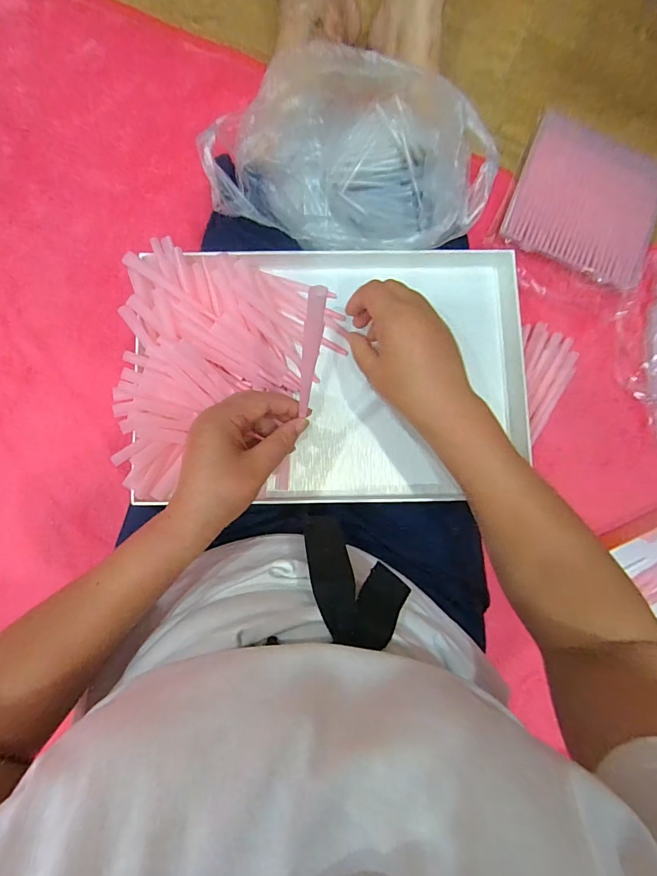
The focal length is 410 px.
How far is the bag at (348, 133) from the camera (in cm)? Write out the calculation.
Opposite edges: (198, 146), (496, 146)
Physical size ≈ 31.9 cm
Size in the image = 496 - 198 = 298 px
Depth = focal length * physical size / size in the image = 410 * 31.9 / 298 = 43.9 cm
